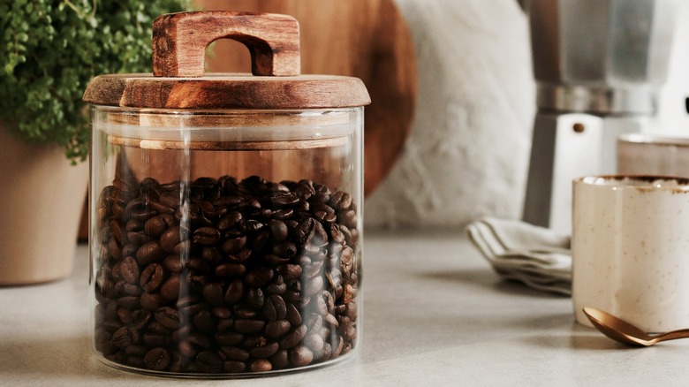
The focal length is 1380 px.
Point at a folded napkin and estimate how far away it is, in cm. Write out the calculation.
Location: (525, 253)
Edge pixels: (468, 225), (571, 276)
Size in pixels = sqrt((571 - 468)**2 + (276 - 225)**2) = 115 px
Real size ~ 6.2 cm
Distance from the camera = focal length * real size / size in pixels = 1380 * 6.2 / 115 = 74.4 cm
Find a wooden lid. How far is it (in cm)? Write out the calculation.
Location: (226, 87)
Edge pixels: (96, 77), (361, 82)
Size in pixels = sqrt((361 - 96)**2 + (82 - 77)**2) = 265 px
Real size ~ 10.5 cm
Distance from the camera = focal length * real size / size in pixels = 1380 * 10.5 / 265 = 54.7 cm
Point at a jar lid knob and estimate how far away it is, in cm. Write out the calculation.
Location: (225, 25)
Edge pixels: (153, 42), (298, 41)
Size in pixels = sqrt((298 - 153)**2 + (42 - 41)**2) = 145 px
Real size ~ 5.8 cm
Distance from the camera = focal length * real size / size in pixels = 1380 * 5.8 / 145 = 55.2 cm
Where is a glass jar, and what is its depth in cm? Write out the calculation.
Location: (224, 216)
Edge pixels: (224, 11), (224, 375)
Size in pixels = 375 - 11 = 364 px
Real size ~ 14.3 cm
Distance from the camera = focal length * real size / size in pixels = 1380 * 14.3 / 364 = 54.2 cm
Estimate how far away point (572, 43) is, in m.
0.81
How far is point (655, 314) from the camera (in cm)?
61.3
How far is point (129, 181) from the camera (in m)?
0.56
